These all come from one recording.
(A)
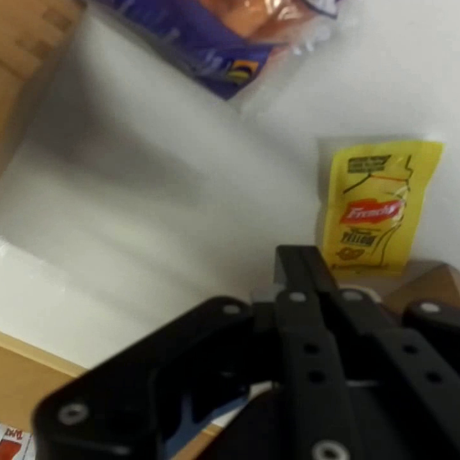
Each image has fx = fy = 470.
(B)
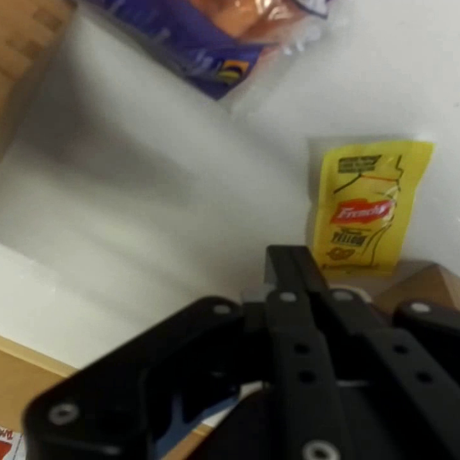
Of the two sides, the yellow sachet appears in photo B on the right.
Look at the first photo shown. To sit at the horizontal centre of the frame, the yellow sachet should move left.
